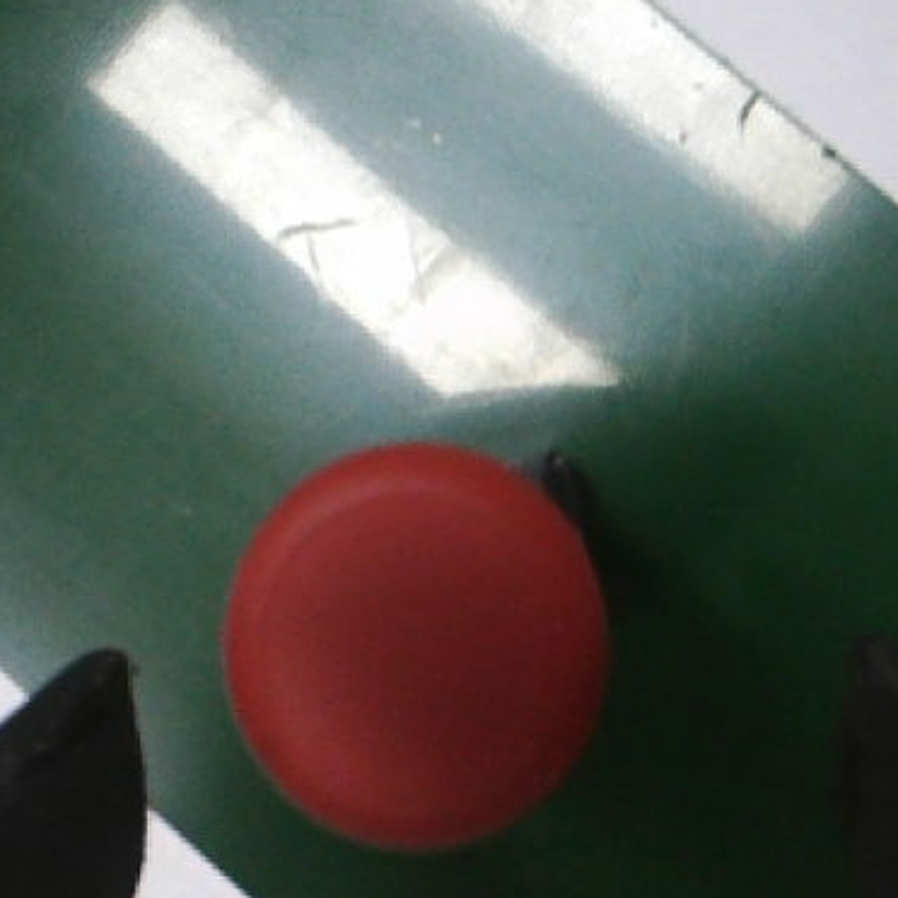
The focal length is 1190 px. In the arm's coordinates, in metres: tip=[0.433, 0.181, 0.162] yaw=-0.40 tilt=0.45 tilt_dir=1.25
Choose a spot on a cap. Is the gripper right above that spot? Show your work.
Cap: at (416, 645)
Where the gripper would land: (517, 740)
Error right in the image ≈ -0.009 m
Error up in the image ≈ 0.010 m
Image right, in the arm's axes = (cos(yaw), sin(yaw)) = (cos(-0.40), sin(-0.40)) = (0.921, -0.389)
Image up, in the arm's axes = (-sin(yaw), cos(yaw)) = (0.389, 0.921)
Move = error right × image right + error up × image up = -0.009 × (0.921, -0.389) + 0.010 × (0.389, 0.921) = (-0.004, 0.013) m
New position = tip + move = (0.433, 0.181) + (-0.004, 0.013) = (0.429, 0.194) m
Distance to move = √((-0.004)² + 0.013²) = 0.014 m
Lined up (within 0.02 m)? 0.014 < 0.02, so yes
